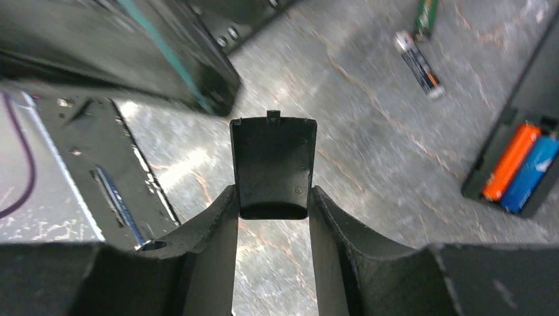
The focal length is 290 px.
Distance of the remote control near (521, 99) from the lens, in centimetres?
14.6

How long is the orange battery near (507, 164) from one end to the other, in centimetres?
4.5

